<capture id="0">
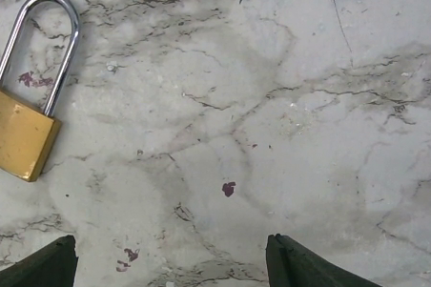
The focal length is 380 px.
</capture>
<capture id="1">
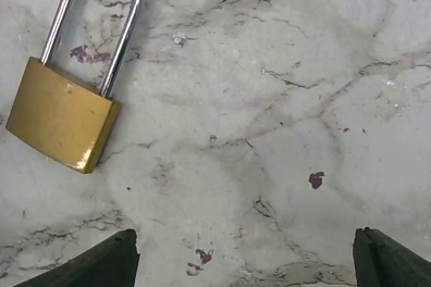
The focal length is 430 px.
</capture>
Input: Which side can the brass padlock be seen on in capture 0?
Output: left
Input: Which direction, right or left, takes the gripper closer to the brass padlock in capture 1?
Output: left
